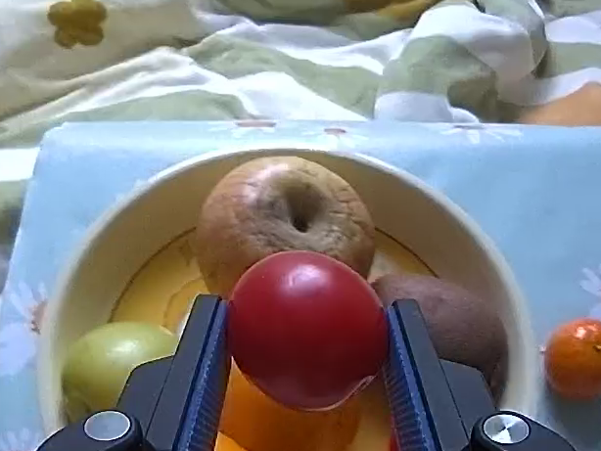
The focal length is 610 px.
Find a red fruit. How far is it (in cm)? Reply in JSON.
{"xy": [303, 323], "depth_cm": 10.9}
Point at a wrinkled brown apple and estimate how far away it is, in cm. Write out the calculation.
Position in the image: (265, 203)
Edge pixels: (194, 232), (366, 210)
Size in the image = sqrt((366 - 194)^2 + (232 - 210)^2) = 173 px
Real size ≈ 6.8 cm
Distance = focal length * real size / size in the image = 610 * 6.8 / 173 = 24.0 cm
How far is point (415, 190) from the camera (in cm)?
27.5
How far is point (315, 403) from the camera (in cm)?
11.4
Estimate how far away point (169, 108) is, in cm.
53.6
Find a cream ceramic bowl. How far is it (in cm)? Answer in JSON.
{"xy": [407, 208], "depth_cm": 27.9}
